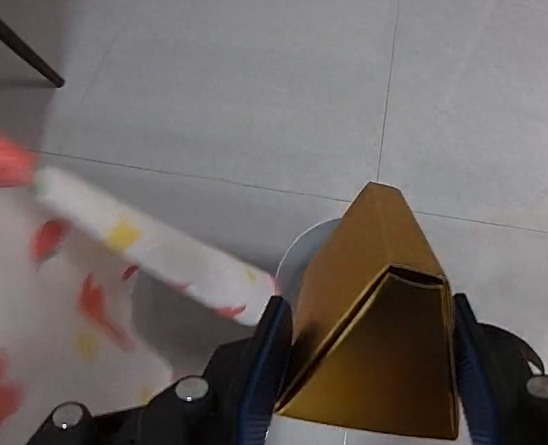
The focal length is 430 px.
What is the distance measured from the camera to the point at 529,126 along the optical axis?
91.9 cm

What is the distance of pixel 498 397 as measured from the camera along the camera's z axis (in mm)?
70

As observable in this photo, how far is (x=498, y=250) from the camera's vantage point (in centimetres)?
82.1

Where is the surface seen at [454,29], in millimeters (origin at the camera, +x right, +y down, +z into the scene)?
(486, -545, 1043)

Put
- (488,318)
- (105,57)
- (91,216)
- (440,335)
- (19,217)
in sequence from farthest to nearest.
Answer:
(105,57), (488,318), (91,216), (19,217), (440,335)

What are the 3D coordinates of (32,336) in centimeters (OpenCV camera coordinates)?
(-11.8, 5.4, 17.9)

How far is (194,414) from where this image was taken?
7.5 centimetres

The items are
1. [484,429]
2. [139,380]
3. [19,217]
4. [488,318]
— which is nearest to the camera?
[484,429]

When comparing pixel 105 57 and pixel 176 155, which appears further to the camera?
pixel 105 57

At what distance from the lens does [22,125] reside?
103.6 cm

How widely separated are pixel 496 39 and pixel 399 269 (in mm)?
1225

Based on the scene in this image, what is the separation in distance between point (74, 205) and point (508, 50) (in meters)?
1.199

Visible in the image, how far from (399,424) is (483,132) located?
980mm

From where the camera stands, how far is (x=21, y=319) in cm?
17.0

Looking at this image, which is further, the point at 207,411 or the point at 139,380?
the point at 139,380

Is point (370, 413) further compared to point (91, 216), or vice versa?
point (91, 216)

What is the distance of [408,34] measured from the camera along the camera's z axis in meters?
1.040

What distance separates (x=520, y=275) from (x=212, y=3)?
3.541 feet

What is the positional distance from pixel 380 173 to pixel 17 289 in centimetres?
82.1

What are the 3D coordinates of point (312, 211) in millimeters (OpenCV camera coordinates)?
(79, -22, 882)

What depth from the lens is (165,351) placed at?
81.8 centimetres

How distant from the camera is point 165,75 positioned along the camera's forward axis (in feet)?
3.419

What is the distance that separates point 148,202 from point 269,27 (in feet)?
1.839
